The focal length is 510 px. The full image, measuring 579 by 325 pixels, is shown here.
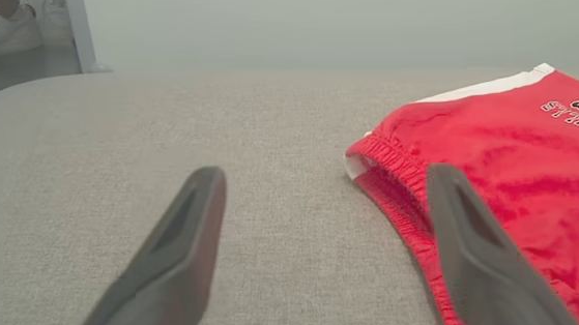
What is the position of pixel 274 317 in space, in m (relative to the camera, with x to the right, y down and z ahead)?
(-0.007, 0.079, 0.265)

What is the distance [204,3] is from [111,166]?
0.53 m

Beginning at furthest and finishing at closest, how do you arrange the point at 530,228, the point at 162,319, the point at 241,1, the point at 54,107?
the point at 241,1 > the point at 54,107 > the point at 530,228 > the point at 162,319

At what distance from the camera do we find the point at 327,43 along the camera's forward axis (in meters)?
0.86

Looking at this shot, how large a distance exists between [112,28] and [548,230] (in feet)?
2.68

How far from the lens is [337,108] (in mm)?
451

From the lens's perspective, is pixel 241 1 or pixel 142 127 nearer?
pixel 142 127

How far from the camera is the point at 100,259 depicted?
0.999ft

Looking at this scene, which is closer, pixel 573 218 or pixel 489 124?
pixel 573 218

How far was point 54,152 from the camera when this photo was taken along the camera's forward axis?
16.08 inches

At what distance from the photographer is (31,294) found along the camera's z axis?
288 mm

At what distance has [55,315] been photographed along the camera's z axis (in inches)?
10.83

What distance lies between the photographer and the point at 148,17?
2.859ft

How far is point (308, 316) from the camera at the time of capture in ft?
0.87

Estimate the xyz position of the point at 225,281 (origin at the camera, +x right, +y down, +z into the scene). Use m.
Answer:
(-0.034, 0.065, 0.284)

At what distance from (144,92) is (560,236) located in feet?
1.27

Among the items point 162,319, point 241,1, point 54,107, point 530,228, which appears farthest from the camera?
point 241,1

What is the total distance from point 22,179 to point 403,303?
11.12 inches

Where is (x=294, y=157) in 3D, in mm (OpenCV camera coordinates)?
(5, -4, 381)

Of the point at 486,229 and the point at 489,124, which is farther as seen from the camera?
the point at 489,124

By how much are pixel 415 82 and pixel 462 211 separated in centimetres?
42.8

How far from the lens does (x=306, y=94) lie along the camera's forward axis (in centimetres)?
48.0

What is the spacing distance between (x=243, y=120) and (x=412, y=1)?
1.634 feet
